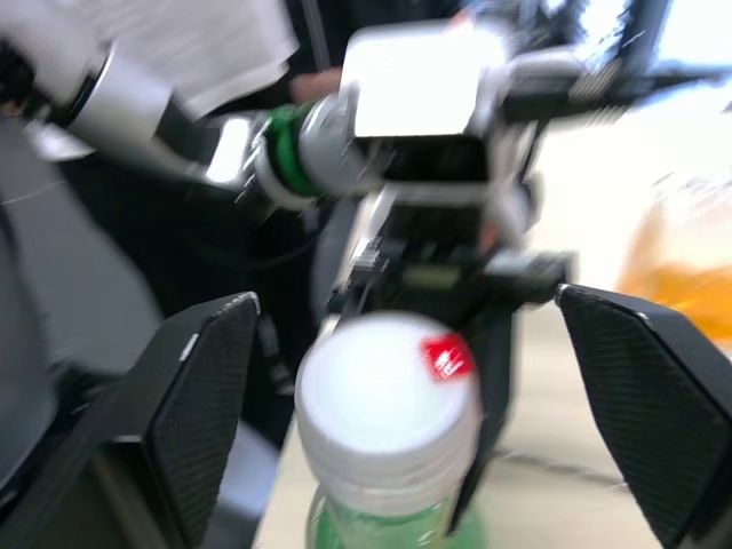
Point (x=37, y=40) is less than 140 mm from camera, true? No.
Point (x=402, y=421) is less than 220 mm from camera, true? Yes.
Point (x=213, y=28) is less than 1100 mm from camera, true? Yes.
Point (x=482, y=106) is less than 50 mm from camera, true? No.
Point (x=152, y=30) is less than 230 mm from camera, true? No.
